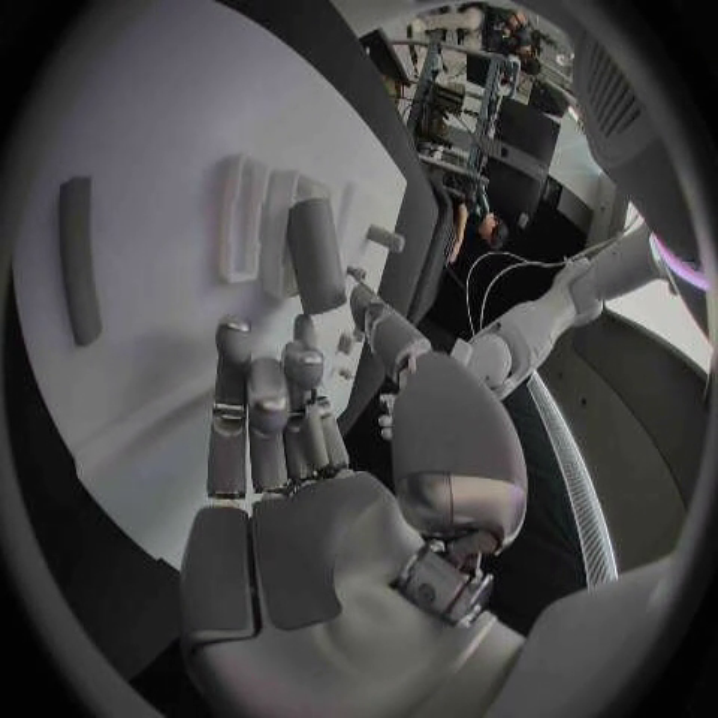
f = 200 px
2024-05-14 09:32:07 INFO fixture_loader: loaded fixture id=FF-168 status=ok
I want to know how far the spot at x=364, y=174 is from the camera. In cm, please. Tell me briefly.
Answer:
I'd say 16.9cm.
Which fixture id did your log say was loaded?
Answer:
The log says fixture FF-168 was loaded.
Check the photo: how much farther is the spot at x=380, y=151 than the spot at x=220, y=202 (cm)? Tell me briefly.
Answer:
I'd say 9.6cm.
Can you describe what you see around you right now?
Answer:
My robotic hand is reaching over a pale tabletop that holds a curved dark grey bar, a grey cylinder, some light-coloured rectangular pieces and a few small pegs. Beyond the table there is a cluttered area with metal framing, equipment and people, and another pale robotic arm is visible to the right.
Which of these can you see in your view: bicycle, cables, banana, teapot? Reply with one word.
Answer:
Cables
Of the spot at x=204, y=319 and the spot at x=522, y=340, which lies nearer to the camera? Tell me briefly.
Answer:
The spot at x=204, y=319 is the nearer one.
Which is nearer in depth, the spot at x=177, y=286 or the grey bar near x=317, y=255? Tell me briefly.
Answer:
The closer one is the spot at x=177, y=286.
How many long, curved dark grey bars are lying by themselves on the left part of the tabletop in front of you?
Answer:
Just one
